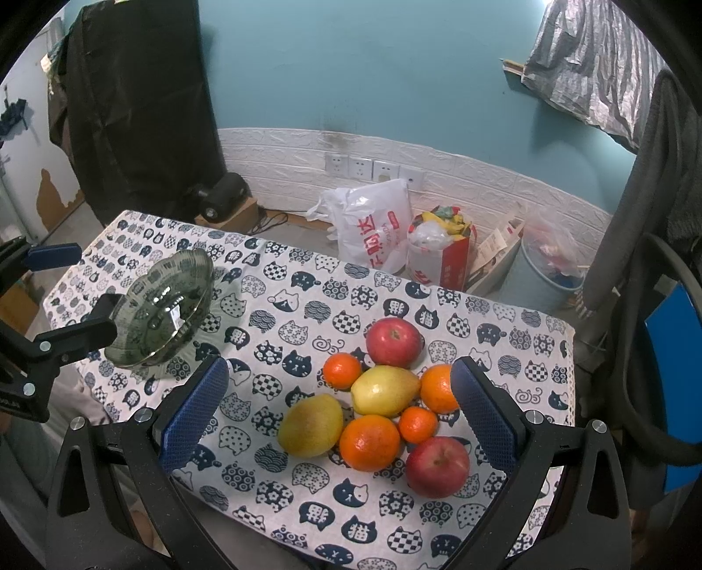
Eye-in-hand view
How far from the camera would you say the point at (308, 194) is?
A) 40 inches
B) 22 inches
A)
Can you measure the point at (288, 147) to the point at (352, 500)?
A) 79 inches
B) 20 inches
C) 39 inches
C)
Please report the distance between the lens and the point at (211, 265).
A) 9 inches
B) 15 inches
B)
